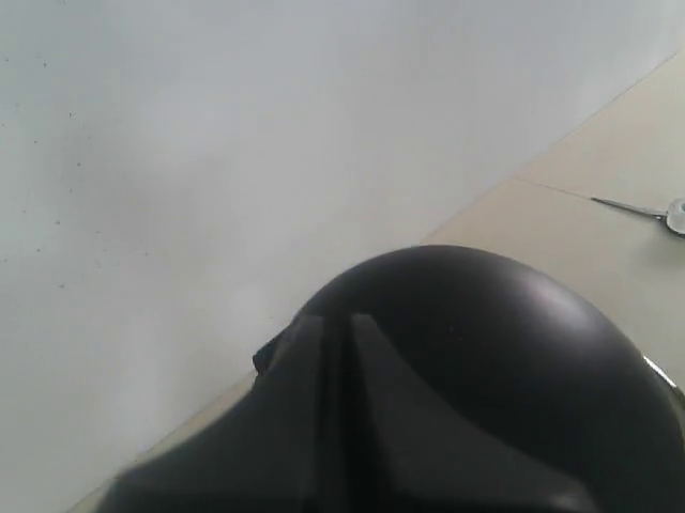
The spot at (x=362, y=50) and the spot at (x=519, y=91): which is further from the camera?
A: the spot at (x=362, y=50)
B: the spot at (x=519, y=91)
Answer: B: the spot at (x=519, y=91)
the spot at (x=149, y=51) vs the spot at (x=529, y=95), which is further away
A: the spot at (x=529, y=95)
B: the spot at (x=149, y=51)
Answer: A: the spot at (x=529, y=95)
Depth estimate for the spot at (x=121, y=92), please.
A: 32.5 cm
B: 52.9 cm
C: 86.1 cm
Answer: B: 52.9 cm
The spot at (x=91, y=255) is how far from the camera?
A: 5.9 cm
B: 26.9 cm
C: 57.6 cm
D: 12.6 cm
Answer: C: 57.6 cm
